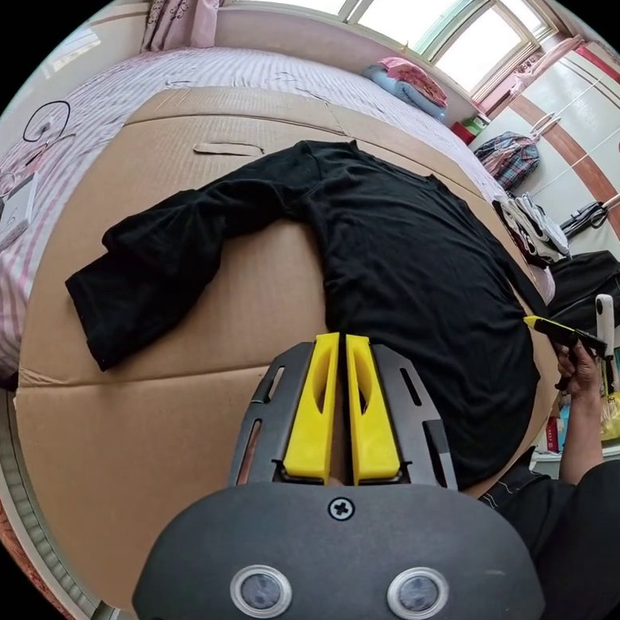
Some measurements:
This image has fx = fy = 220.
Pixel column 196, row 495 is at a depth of 5.0 inches.
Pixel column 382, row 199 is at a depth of 13.5 inches.
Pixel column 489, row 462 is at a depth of 8.1 inches.
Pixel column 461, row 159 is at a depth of 36.7 inches.
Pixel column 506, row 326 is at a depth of 12.8 inches.
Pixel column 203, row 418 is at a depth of 6.1 inches.
